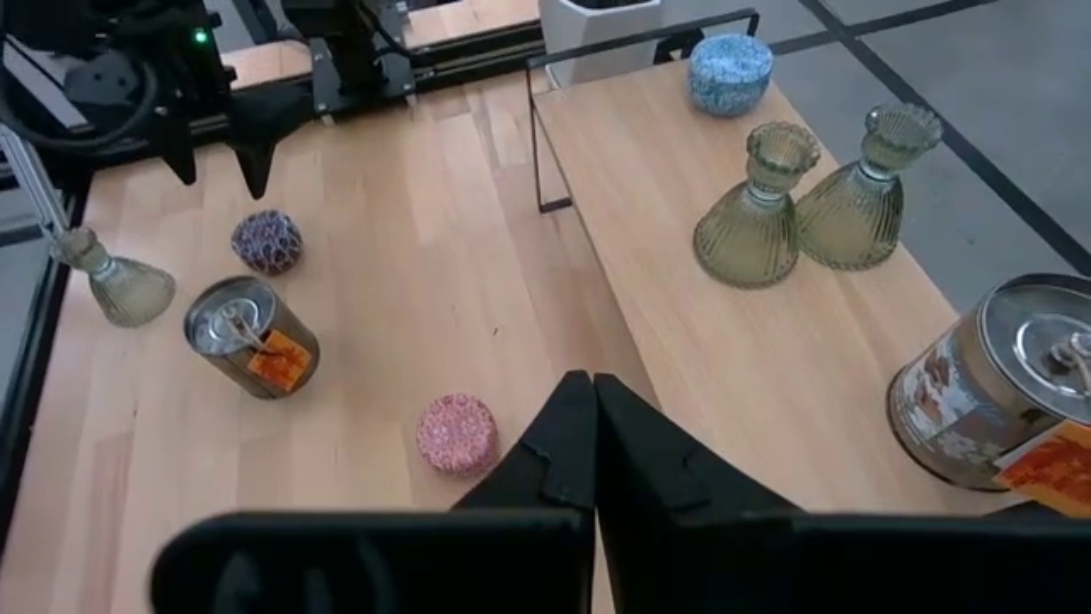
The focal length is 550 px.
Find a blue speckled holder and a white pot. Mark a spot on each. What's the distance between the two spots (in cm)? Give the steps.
Blue speckled holder: at (733, 57), depth ≈ 42.2 cm
White pot: at (577, 26), depth ≈ 54.9 cm
Gap across the image ≈ 14.3 cm
Depth gap = 54.9 − 42.2 = 12.7 cm
Total distance = √(gap across the image² + depth gap²) = √(14.3² + 12.7²) = 19.1 cm
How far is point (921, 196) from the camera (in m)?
1.611
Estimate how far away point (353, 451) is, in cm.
46.8
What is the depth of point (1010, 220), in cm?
154.7
